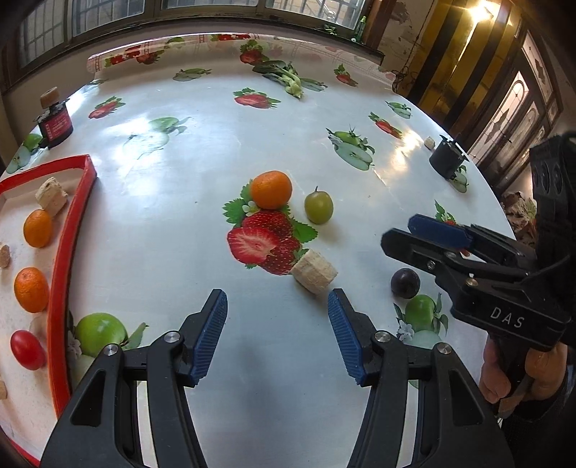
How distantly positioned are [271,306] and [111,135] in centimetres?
29.1

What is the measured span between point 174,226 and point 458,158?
1.459ft

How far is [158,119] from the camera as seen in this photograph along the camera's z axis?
24.1cm

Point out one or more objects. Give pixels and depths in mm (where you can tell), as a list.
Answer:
- red tray (68, 248)
- small black pot (446, 159): 299 mm
- red tomato (26, 349)
- red label (53, 121)
- beige chunk (313, 273): 144 mm
- green fruit (318, 207): 181 mm

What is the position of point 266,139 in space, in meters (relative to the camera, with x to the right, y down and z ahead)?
(-0.012, -0.115, 0.248)

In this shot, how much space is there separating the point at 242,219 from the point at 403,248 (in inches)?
4.87

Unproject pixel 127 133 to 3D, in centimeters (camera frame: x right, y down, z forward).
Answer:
(-19.2, -13.3, 21.7)

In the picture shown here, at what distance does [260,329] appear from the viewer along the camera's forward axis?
138mm

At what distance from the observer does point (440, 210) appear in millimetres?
258

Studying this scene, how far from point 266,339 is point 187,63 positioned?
0.573 meters

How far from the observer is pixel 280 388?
11.8 cm

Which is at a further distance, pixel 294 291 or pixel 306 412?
pixel 294 291

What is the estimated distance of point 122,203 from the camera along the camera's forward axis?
165 millimetres

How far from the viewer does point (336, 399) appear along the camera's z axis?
11.8 cm

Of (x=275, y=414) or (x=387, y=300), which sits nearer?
(x=275, y=414)

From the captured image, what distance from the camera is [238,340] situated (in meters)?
0.131

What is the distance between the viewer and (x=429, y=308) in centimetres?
17.0
